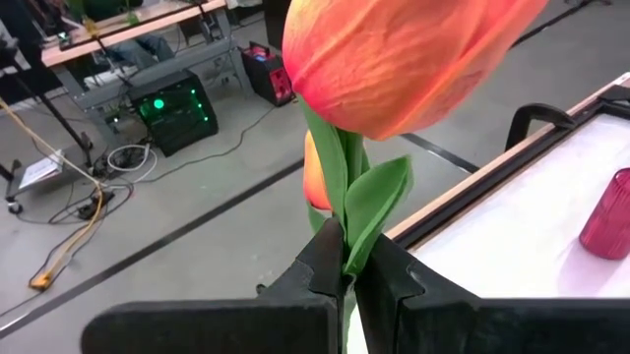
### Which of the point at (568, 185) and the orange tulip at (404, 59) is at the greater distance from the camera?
point at (568, 185)

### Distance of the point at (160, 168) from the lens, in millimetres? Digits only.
2340

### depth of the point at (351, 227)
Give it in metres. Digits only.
0.090

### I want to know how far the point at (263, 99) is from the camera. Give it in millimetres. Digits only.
2846

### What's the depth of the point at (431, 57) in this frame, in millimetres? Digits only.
66

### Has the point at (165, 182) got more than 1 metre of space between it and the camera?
yes

